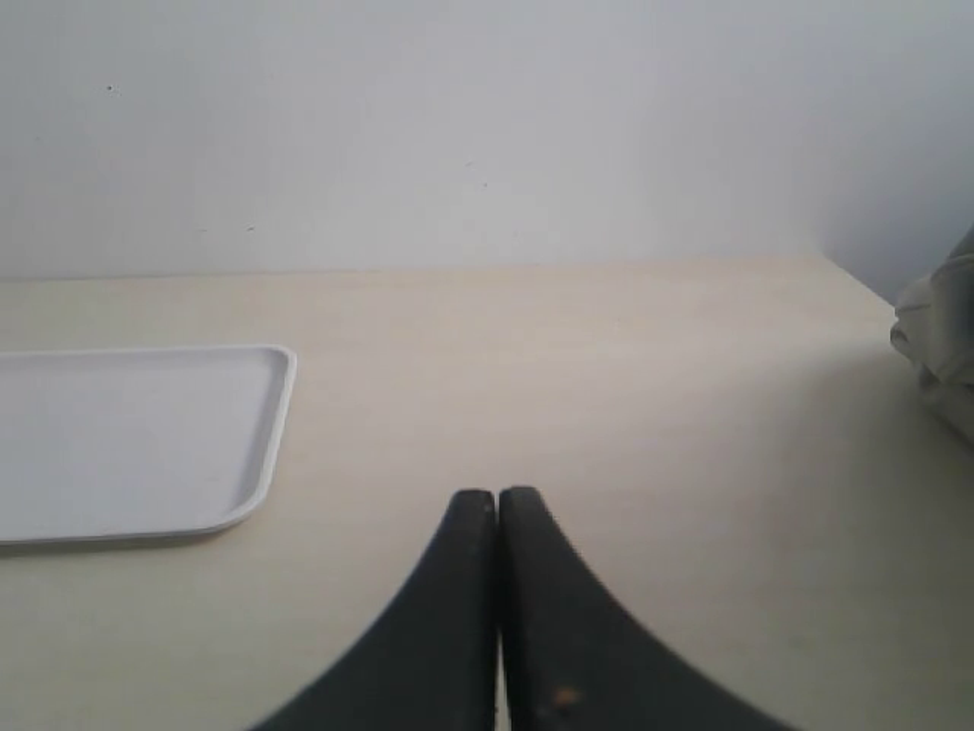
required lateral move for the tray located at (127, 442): Left.
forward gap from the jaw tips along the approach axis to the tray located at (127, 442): 31cm.
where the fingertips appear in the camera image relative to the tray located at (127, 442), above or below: Below.
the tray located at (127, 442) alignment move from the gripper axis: Left: 21cm, down: 15cm.
